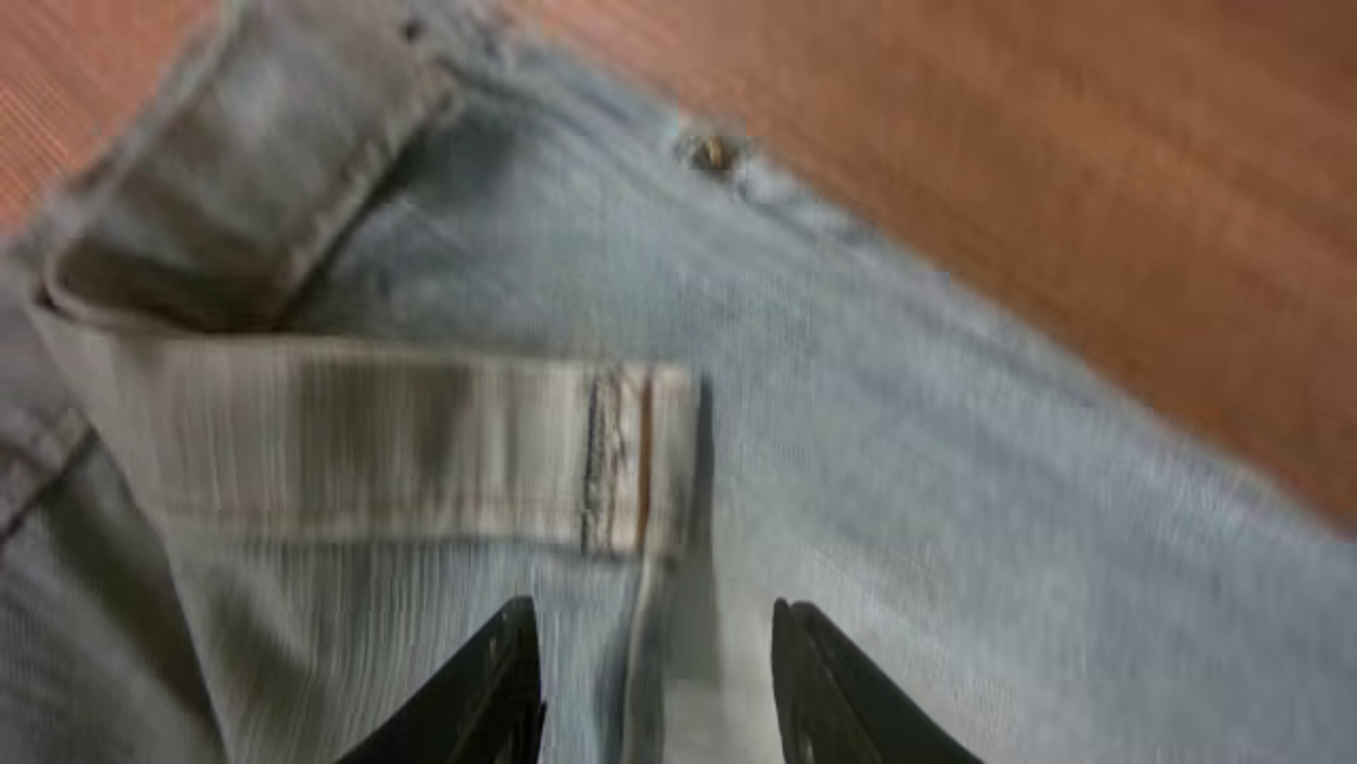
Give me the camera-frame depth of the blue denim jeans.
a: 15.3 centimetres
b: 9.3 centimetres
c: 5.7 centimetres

a

